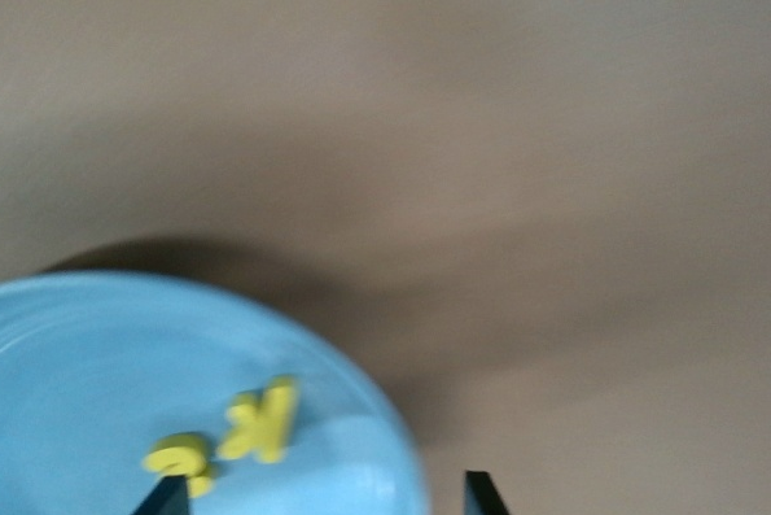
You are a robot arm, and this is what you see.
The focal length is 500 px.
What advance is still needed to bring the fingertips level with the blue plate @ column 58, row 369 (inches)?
0.3
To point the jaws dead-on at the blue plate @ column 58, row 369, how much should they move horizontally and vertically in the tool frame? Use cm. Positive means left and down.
[9.2, -3.7]
